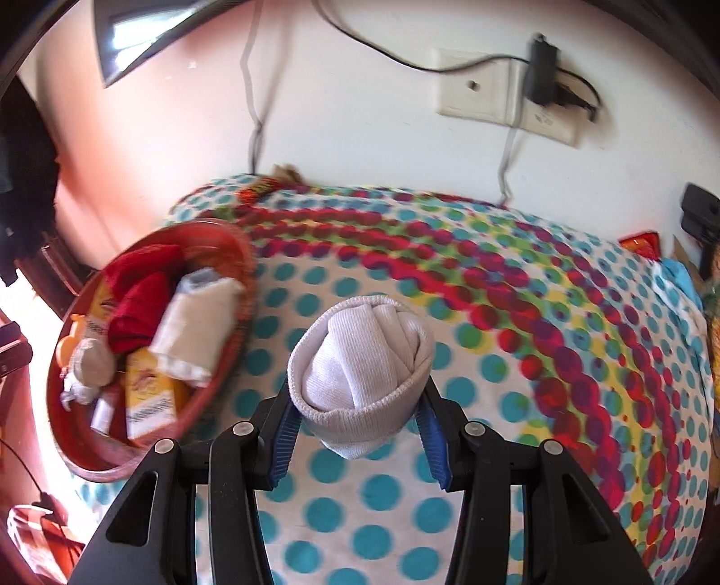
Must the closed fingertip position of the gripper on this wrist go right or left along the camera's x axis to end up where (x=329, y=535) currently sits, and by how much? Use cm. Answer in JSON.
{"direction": "left", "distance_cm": 1.9}

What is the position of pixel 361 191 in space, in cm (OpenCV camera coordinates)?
(0.4, -16.0, 36.2)

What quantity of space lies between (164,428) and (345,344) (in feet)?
0.507

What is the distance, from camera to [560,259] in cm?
25.2

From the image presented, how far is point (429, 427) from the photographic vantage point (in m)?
0.088

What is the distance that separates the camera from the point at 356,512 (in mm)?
134

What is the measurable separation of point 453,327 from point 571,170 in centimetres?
26.5

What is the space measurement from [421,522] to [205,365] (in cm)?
16.3

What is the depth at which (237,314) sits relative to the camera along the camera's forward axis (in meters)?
0.187

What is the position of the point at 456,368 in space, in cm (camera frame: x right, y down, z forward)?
(7.2, 4.6, 19.1)

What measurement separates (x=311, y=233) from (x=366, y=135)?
0.498 ft

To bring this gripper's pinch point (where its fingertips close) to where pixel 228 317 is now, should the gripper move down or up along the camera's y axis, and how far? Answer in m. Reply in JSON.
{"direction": "up", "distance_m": 0.029}

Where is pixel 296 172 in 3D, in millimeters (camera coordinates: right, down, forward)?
(-96, -207, 385)

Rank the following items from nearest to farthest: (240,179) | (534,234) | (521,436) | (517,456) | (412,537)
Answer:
(517,456), (412,537), (521,436), (534,234), (240,179)

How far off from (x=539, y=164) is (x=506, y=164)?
45 millimetres

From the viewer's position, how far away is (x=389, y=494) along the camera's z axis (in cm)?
14.0

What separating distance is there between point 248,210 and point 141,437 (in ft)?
1.042

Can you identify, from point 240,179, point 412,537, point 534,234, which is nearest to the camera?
point 412,537

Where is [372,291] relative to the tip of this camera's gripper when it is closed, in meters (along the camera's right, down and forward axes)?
(0.011, -0.049, 0.116)

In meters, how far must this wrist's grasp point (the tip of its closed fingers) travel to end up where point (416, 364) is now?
0.044

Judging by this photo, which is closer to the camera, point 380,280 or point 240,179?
point 380,280

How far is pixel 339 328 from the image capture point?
0.095 m

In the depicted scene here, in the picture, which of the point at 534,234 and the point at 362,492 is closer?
the point at 362,492

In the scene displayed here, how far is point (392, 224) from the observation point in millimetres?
308

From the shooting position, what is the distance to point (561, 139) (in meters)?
0.211

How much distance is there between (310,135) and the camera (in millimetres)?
331

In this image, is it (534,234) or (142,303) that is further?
(534,234)
